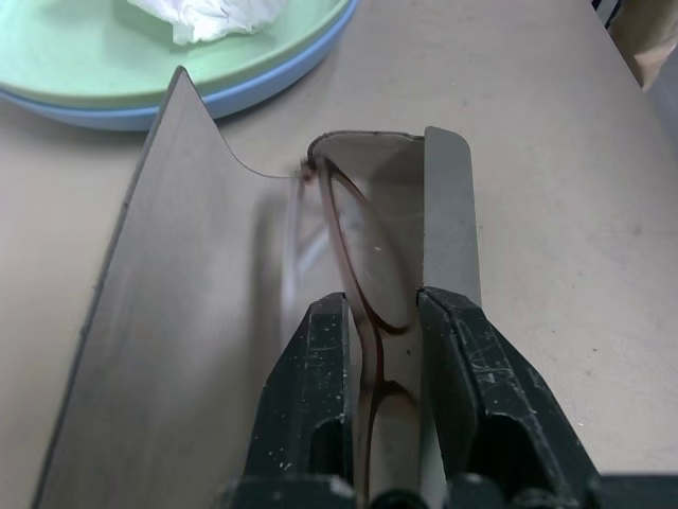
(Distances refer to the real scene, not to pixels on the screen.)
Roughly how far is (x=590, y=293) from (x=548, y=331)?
0.071 feet

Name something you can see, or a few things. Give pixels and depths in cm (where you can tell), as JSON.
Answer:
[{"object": "glasses", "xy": [366, 265]}, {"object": "light blue plate", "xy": [265, 80], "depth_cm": 16.8}]

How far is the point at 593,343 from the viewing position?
13.1cm

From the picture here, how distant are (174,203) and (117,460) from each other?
6.3cm

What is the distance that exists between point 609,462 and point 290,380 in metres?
0.10

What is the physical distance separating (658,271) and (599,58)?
11.1 centimetres

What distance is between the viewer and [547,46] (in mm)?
195

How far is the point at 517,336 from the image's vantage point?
132mm

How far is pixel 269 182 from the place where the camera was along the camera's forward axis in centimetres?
15.4

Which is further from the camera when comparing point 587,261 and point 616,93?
point 616,93

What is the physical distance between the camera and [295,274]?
134mm

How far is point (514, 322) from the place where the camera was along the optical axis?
134 millimetres

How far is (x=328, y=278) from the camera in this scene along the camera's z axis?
0.437 feet

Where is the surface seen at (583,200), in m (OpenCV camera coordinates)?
(0.092, -0.021, 0.155)

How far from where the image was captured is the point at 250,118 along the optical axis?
17.2 centimetres

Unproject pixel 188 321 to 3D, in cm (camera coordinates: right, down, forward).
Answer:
(-4.2, 1.8, 11.6)

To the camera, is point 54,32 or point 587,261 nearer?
point 587,261

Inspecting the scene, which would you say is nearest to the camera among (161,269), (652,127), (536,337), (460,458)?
(460,458)
